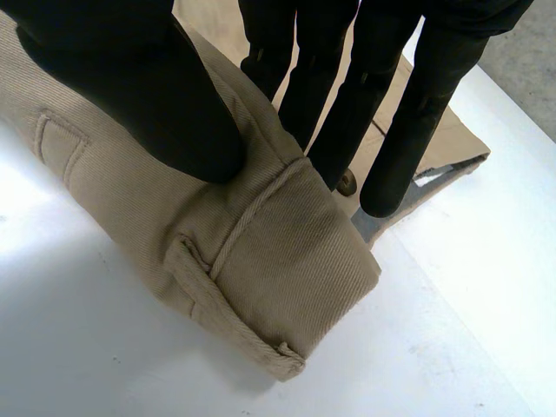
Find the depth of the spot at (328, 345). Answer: 153 millimeters
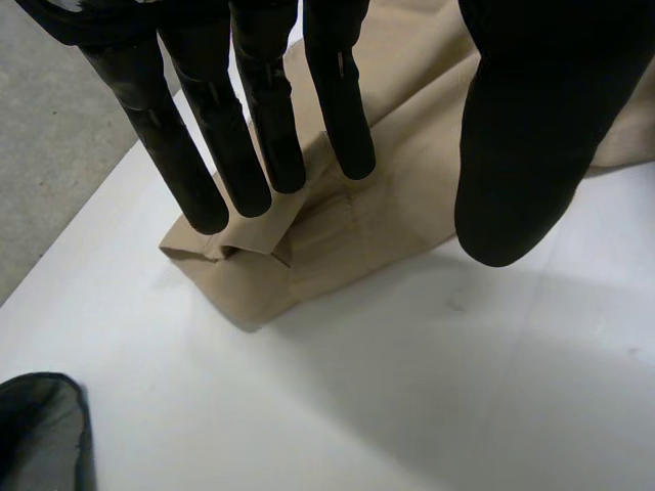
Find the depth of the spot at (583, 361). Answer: 113 millimeters
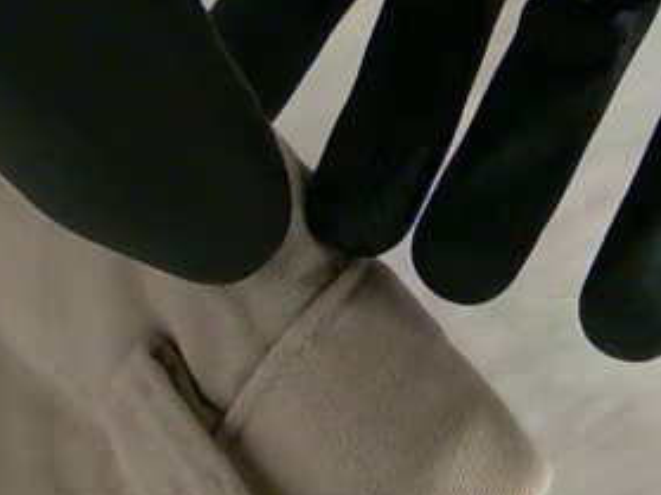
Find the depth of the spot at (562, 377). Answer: 573 millimeters
